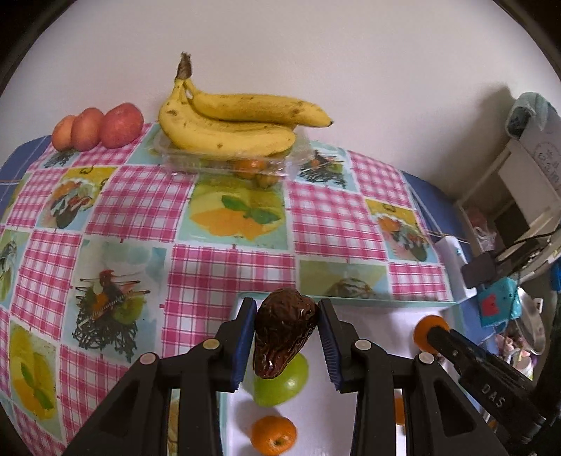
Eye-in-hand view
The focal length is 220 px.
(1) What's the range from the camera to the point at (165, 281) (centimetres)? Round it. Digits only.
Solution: 18
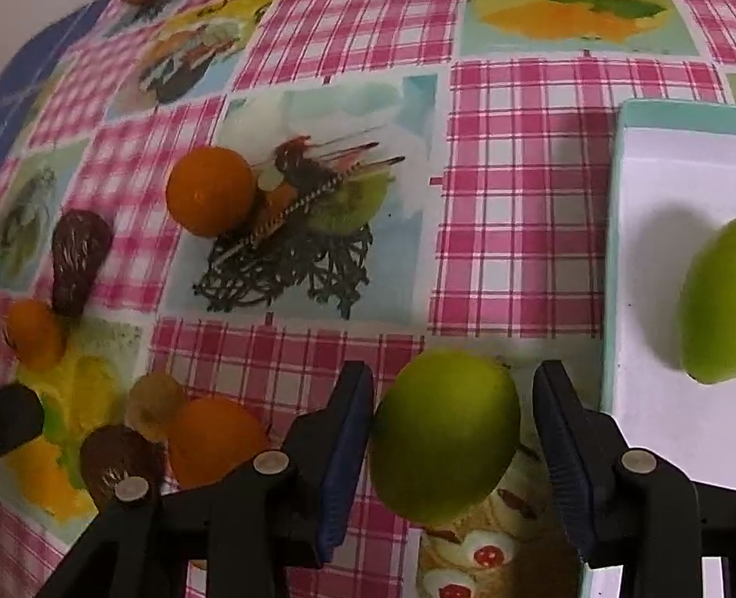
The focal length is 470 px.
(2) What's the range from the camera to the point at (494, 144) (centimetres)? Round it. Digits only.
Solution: 17
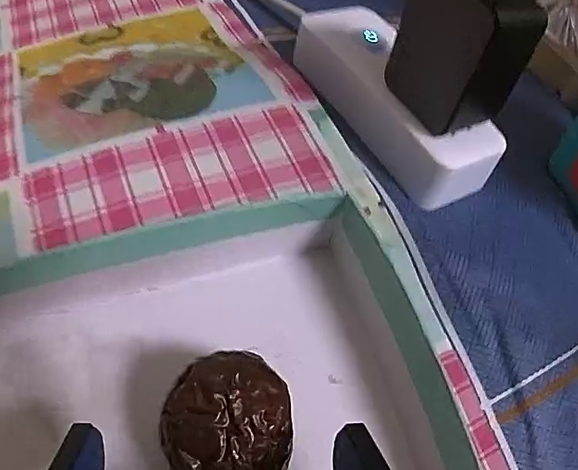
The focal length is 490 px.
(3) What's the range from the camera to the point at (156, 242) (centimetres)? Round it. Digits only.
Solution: 15
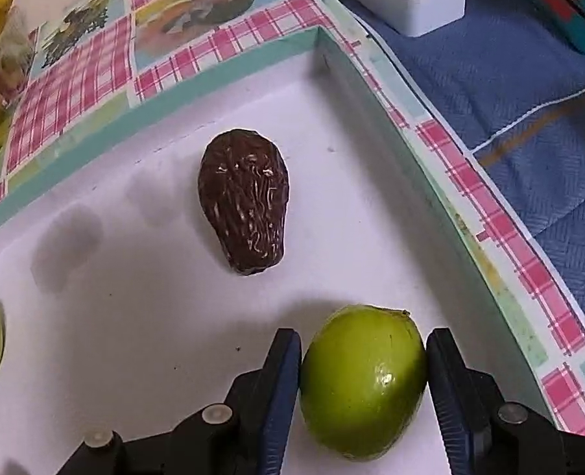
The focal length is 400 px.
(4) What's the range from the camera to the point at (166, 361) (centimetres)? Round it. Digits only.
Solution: 16
